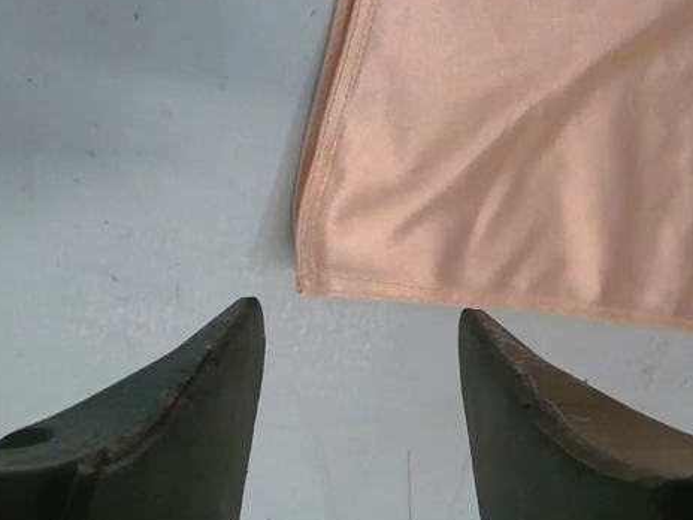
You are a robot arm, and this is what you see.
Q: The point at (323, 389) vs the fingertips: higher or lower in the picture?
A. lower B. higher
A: A
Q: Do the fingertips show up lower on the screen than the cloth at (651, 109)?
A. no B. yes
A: B
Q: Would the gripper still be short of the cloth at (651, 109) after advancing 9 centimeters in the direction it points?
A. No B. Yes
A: B
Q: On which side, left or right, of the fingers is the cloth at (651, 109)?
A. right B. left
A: A
